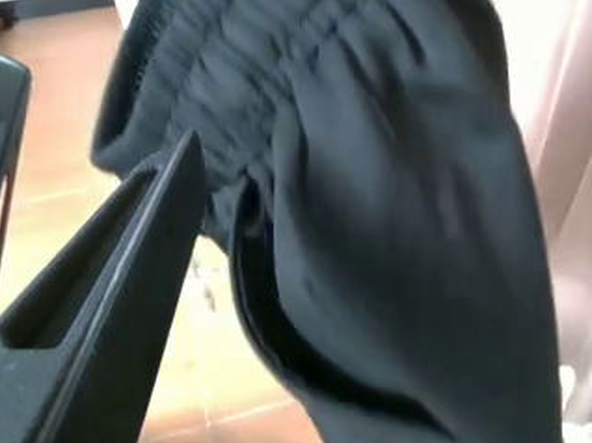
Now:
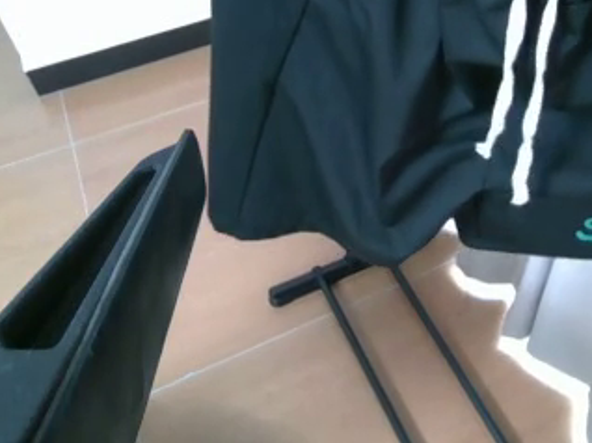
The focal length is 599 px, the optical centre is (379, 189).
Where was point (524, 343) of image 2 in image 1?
[587, 429]
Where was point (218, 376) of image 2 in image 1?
[289, 412]
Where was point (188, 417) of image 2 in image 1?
out of view
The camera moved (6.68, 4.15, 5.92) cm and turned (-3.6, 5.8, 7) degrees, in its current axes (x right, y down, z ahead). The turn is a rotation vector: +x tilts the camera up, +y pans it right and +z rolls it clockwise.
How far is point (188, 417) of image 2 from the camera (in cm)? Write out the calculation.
Same point in image 1: out of view, so can't triangulate
Estimated depth ≈ 121.8 cm
